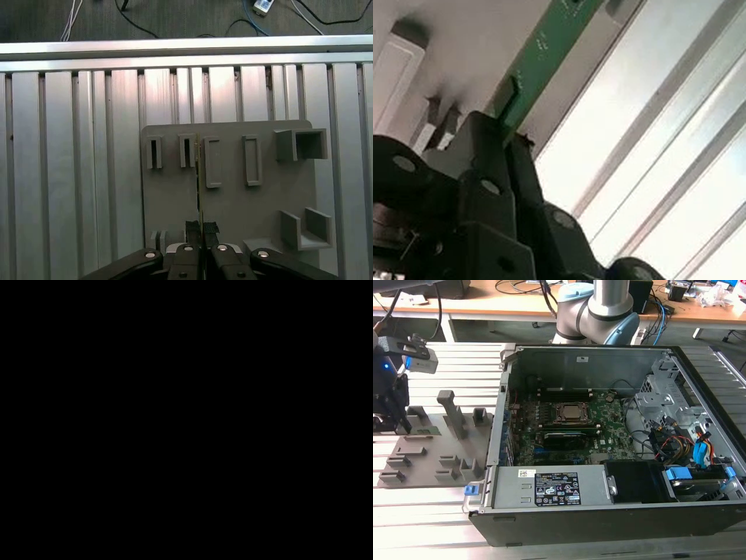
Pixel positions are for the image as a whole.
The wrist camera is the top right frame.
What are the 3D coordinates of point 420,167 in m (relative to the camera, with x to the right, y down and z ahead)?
(-0.029, 0.006, 0.119)

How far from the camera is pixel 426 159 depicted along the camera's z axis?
13.5cm

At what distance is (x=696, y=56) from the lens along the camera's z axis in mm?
281

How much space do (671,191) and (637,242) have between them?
36 mm

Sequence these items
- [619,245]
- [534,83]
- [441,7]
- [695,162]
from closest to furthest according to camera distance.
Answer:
[534,83] < [441,7] < [695,162] < [619,245]

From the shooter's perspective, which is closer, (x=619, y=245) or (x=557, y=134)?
(x=557, y=134)

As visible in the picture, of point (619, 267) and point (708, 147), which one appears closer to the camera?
point (619, 267)

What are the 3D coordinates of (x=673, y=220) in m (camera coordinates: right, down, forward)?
(0.061, 0.044, 0.323)

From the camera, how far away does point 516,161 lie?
152mm

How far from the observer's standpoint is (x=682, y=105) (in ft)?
0.957

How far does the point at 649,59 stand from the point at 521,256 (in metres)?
0.195

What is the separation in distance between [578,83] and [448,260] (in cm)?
18.5

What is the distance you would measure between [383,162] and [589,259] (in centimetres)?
4.7

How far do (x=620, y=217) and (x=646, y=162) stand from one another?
0.036 metres

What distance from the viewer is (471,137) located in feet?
0.489

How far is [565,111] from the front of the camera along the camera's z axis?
28.5cm

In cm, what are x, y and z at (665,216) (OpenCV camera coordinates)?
(5.6, 4.2, 32.2)

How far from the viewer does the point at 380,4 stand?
0.243 metres

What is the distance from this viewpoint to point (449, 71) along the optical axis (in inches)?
10.29

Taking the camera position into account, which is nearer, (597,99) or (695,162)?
(597,99)

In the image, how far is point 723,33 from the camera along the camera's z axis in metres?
0.278

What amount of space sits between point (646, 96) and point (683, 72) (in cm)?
2.0

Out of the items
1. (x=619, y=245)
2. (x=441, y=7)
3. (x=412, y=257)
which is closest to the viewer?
(x=412, y=257)
